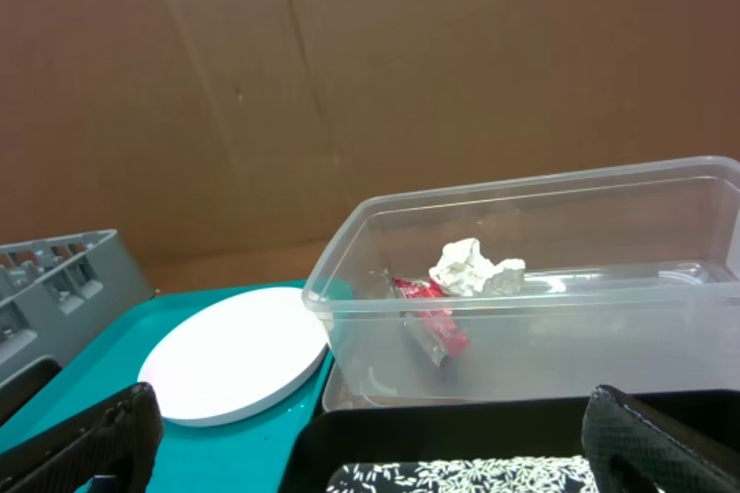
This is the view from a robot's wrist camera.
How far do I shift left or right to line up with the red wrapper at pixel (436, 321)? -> 4.1 cm right
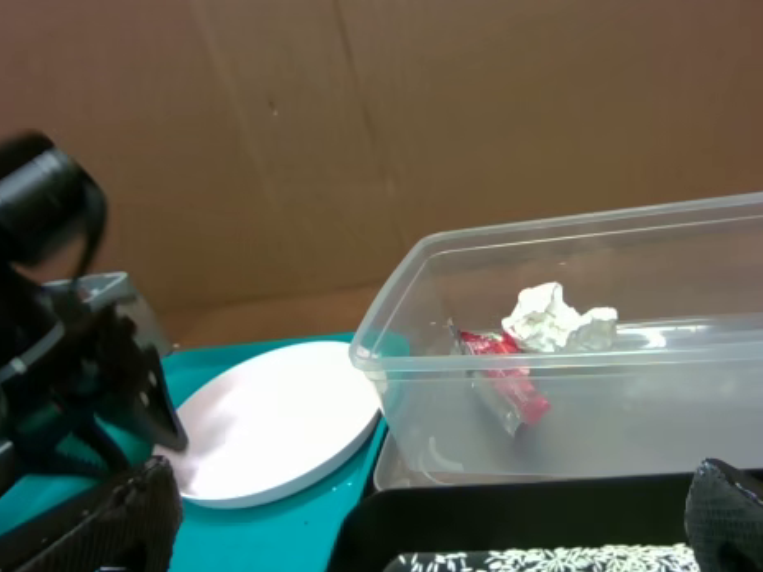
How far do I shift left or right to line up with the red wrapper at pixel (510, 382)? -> 4.1 cm right
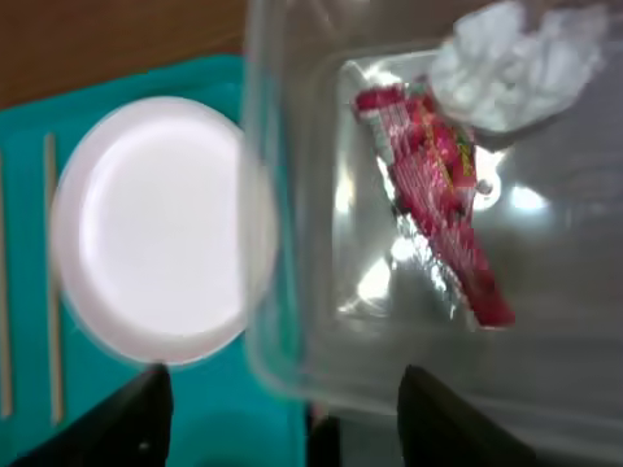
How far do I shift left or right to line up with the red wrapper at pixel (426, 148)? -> 7.3 cm right
